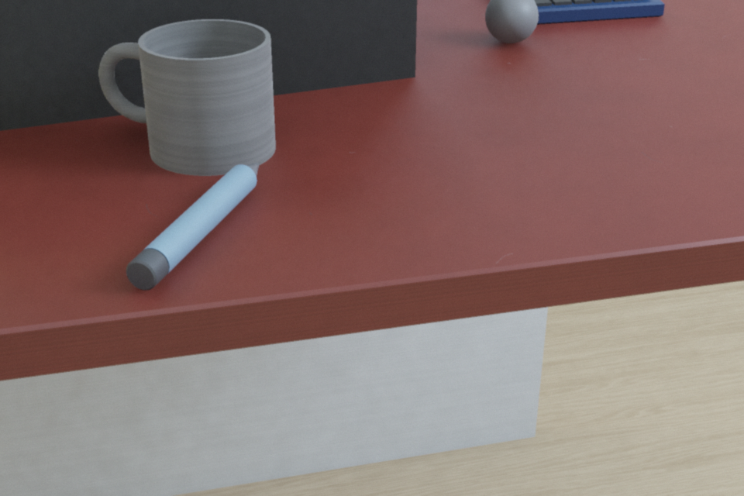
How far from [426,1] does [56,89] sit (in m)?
0.405

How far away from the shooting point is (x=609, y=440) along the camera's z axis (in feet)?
6.177

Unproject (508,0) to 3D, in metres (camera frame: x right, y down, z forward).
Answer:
(0.111, -0.202, 0.858)

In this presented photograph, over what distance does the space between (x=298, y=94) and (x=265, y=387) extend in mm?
985

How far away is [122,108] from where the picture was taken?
2.264 feet

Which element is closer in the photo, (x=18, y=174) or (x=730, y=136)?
(x=18, y=174)

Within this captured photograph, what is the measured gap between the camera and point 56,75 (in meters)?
0.713

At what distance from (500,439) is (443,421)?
0.124 meters

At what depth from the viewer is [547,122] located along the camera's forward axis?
2.401 ft

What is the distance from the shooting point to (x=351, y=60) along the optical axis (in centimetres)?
78.6

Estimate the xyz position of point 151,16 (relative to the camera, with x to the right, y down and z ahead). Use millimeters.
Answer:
(-151, -158, 717)

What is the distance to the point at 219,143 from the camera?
0.645 metres

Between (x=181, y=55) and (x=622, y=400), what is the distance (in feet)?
4.875

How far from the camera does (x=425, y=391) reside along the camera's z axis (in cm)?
178.1

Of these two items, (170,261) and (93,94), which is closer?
(170,261)

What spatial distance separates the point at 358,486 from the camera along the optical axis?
1776mm

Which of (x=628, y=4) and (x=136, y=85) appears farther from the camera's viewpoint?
(x=628, y=4)
